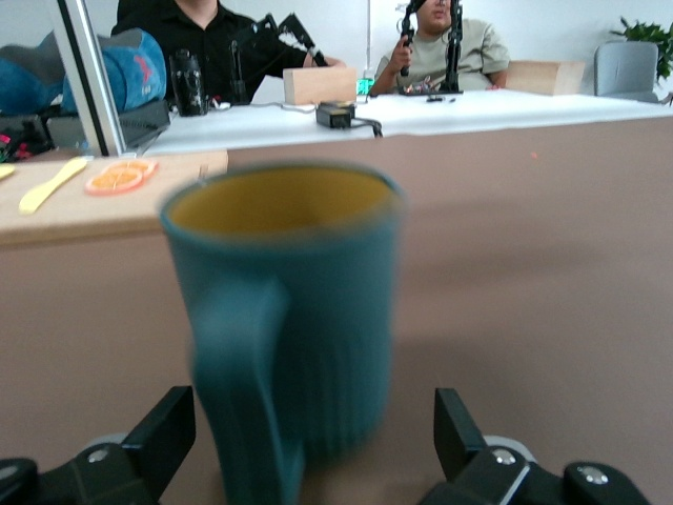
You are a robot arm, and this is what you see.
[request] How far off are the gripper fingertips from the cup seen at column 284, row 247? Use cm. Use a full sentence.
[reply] Measured at the fingertips, my distance to the cup seen at column 284, row 247 is 8.9cm.
